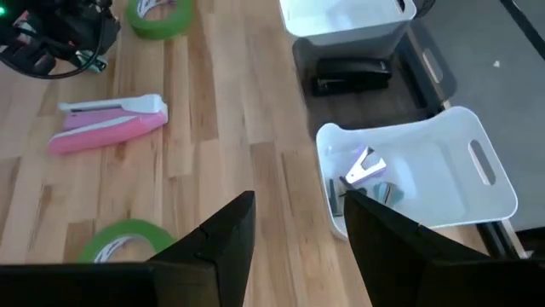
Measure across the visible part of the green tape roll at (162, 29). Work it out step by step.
Real span ~ 11.7 cm
Edge pixels: (128, 19), (191, 19)
Apparent span = 191 - 128 = 63 px
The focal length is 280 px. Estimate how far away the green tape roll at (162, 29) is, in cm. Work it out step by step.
Distance = focal length * real span / apparent span = 280 * 11.7 / 63 = 52.0 cm
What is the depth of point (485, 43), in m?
1.597
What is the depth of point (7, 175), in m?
0.418
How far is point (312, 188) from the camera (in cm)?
38.8
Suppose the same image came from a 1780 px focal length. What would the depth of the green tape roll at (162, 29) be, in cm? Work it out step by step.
Distance = focal length * real span / apparent span = 1780 * 11.7 / 63 = 330.6 cm
